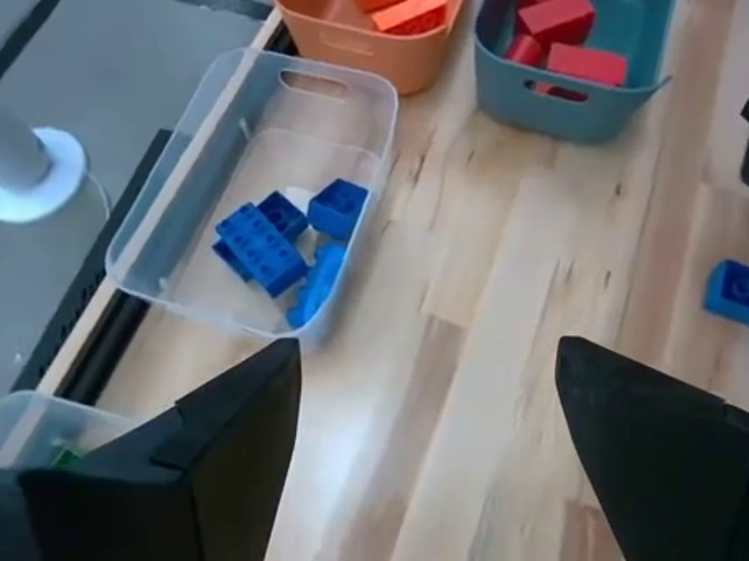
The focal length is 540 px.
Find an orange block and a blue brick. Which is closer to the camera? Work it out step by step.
Orange block: pixel (415, 17), depth ≈ 45.5 cm
Blue brick: pixel (334, 208), depth ≈ 39.0 cm
Depths: 39.0 < 45.5
Closer to the camera: blue brick
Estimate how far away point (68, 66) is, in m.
1.604
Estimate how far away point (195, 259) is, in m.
0.409
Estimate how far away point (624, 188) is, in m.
0.416
